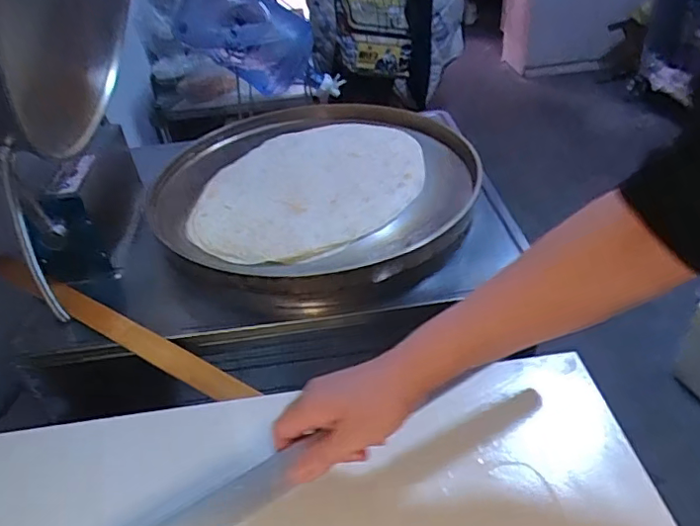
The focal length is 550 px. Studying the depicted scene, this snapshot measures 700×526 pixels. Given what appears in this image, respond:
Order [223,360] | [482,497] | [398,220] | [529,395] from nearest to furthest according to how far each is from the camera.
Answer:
[482,497], [529,395], [223,360], [398,220]

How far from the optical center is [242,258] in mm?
851

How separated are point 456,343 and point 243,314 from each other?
19.39 inches

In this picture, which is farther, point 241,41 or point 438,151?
point 241,41

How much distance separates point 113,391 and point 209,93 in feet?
4.180

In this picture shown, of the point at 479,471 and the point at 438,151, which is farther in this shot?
the point at 438,151

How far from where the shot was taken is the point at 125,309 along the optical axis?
929mm

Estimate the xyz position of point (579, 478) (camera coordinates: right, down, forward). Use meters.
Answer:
(0.200, 0.187, 0.479)

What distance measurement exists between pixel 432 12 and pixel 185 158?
1.852 meters

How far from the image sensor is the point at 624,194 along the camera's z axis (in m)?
0.400

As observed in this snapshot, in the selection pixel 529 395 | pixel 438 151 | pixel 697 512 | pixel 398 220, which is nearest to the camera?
pixel 529 395

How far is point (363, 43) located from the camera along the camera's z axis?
204.9 centimetres

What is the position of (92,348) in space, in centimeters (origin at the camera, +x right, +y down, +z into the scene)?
(-36.1, 12.0, 77.2)

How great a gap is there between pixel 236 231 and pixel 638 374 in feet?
4.062

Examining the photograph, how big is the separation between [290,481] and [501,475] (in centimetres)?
18.9

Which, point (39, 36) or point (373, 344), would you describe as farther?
point (39, 36)

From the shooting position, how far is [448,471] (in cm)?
49.0

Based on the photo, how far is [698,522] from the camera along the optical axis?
4.296 ft

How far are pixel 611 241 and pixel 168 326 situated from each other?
28.61 inches

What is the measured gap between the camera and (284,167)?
1.062 meters

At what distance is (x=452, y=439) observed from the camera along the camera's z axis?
1.703ft

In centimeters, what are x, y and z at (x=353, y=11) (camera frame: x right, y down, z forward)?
(1.4, -99.2, 217.1)

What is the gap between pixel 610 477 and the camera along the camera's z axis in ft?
1.561
